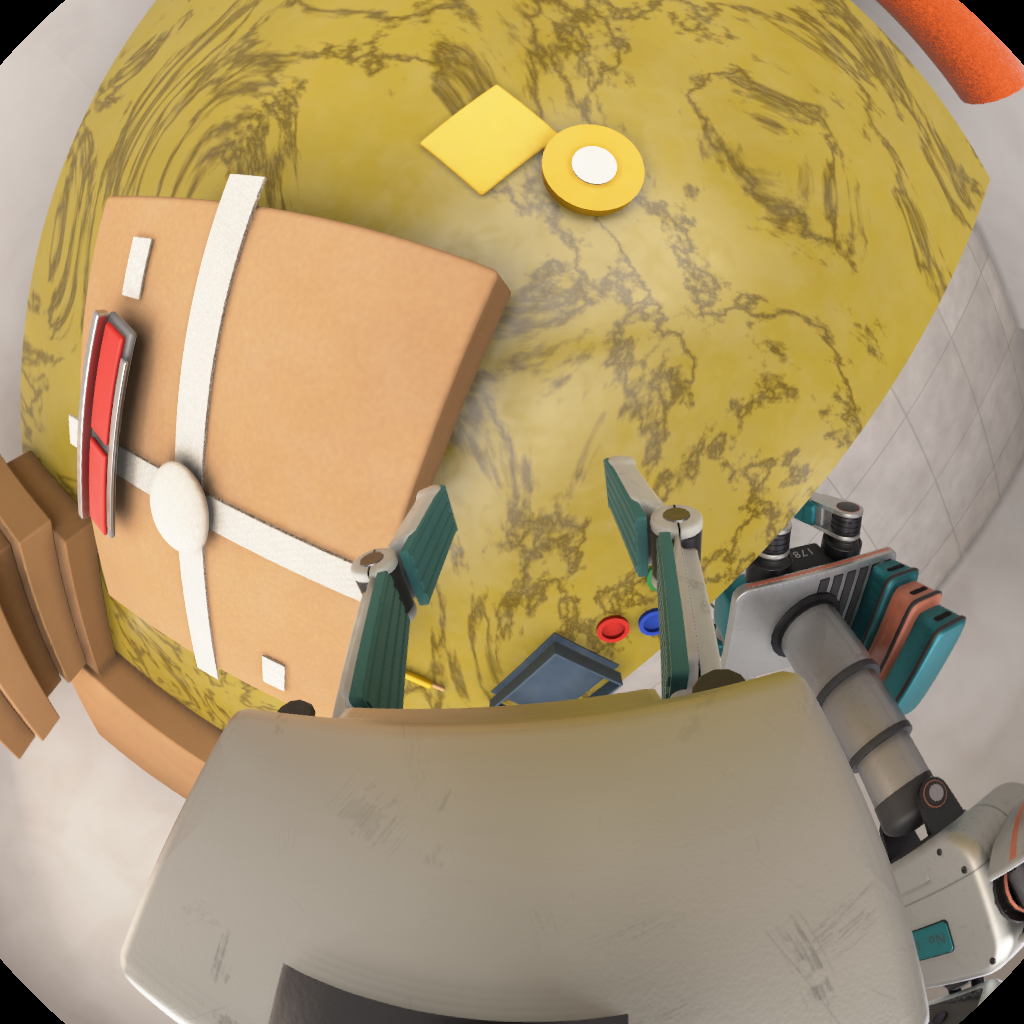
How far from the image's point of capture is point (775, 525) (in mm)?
439

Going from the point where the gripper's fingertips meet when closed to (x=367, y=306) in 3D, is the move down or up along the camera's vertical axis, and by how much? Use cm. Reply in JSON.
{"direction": "up", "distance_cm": 12.1}

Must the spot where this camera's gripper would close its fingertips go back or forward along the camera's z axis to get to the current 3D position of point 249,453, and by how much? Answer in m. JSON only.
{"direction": "forward", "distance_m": 0.084}

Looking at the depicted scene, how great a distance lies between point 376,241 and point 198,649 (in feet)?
1.52

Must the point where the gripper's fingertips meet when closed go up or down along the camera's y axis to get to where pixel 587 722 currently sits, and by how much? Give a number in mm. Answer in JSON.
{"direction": "down", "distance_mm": 27}

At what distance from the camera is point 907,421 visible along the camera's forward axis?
1.03 meters

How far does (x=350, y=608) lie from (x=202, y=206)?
1.110 feet

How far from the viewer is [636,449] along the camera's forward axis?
408 millimetres

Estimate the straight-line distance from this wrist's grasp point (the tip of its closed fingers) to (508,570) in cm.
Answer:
31.8

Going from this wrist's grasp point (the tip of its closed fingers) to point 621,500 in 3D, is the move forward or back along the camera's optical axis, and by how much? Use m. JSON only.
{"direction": "back", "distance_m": 0.027}

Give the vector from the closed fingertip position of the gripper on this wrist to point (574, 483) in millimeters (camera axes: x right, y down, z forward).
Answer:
(60, -30, 256)

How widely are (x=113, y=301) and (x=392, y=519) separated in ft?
1.07

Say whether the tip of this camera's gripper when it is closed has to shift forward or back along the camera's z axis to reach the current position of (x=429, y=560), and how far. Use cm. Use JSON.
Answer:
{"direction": "back", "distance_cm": 1.8}

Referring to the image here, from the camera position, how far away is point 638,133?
25.9 centimetres

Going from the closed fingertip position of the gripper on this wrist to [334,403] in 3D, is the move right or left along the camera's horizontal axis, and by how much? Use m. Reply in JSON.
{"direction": "left", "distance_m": 0.120}

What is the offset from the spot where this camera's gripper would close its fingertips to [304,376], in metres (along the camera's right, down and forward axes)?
(-0.140, -0.087, 0.058)

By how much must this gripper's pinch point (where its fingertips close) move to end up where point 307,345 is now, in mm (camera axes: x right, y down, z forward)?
(-135, -105, 49)

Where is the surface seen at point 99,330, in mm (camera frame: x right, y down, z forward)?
(-321, -141, 179)

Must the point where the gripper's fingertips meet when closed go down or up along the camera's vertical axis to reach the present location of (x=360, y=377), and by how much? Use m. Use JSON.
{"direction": "up", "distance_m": 0.082}

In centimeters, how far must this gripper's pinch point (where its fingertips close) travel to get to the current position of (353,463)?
14.3
